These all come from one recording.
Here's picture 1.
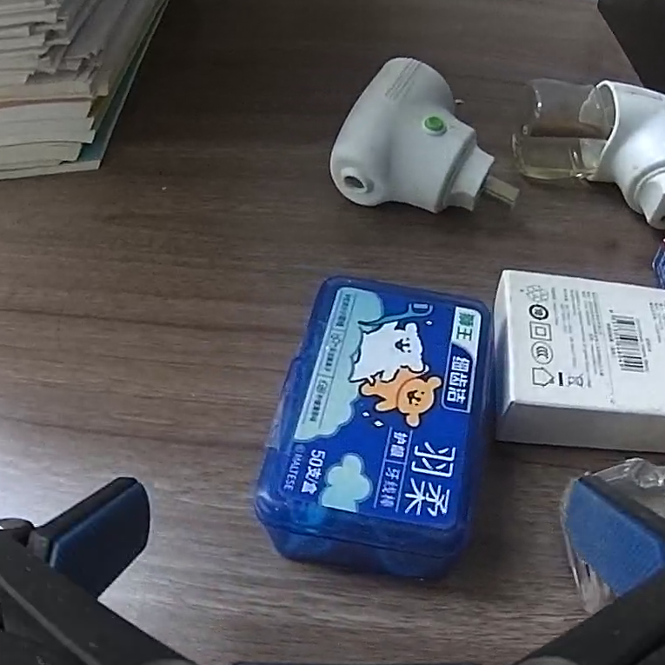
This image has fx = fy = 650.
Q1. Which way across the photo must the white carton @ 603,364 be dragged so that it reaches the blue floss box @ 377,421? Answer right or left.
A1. left

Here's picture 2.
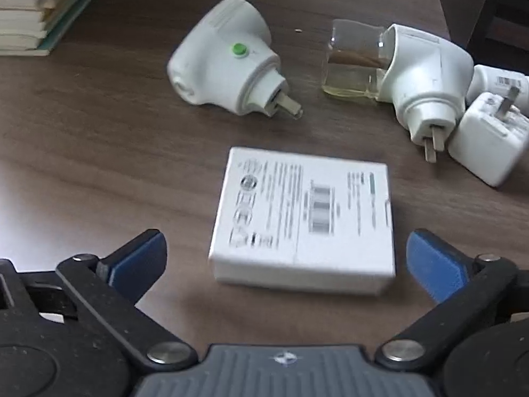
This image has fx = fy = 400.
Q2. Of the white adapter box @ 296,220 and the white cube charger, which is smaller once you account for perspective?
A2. white cube charger

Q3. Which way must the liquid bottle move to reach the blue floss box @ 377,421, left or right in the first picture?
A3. left

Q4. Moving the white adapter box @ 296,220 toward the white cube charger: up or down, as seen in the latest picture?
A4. up

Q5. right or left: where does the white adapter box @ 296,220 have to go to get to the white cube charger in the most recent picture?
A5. right

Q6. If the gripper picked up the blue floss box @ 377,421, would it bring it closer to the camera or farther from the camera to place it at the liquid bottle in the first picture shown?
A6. farther

